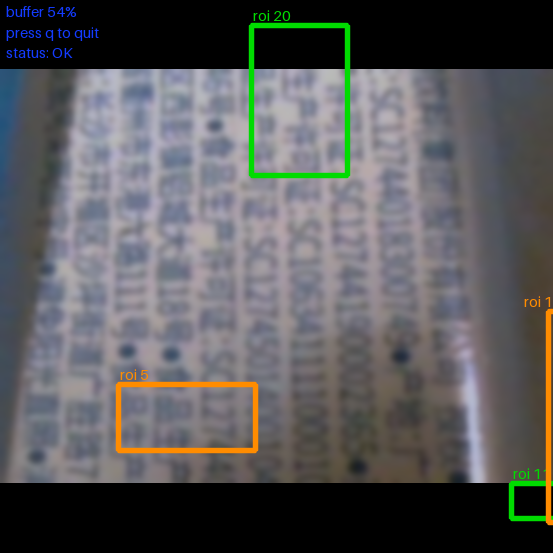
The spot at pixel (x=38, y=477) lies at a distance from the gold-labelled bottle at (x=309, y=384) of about twenty-one millimetres.
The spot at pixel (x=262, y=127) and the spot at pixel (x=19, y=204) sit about twenty-one millimetres from each other.
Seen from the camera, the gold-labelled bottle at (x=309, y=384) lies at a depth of fifty-six millimetres.
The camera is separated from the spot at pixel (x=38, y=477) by fifty-eight millimetres.
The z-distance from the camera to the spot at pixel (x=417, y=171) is sixty-one millimetres.
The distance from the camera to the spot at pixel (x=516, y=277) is fifty-eight millimetres.
